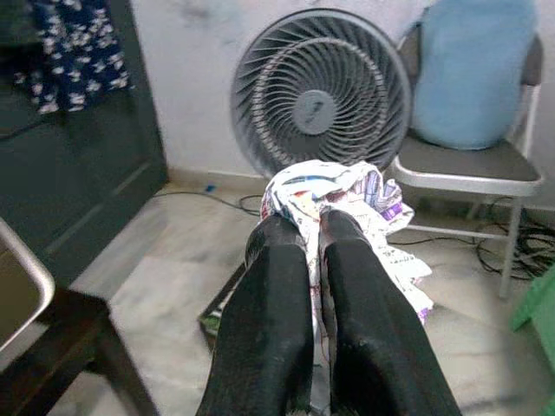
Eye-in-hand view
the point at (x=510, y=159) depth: 37.1 in.
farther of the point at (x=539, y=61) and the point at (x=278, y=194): The point at (x=539, y=61).
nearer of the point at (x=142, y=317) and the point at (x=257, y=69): The point at (x=257, y=69).
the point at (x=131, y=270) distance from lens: 45.2 in.
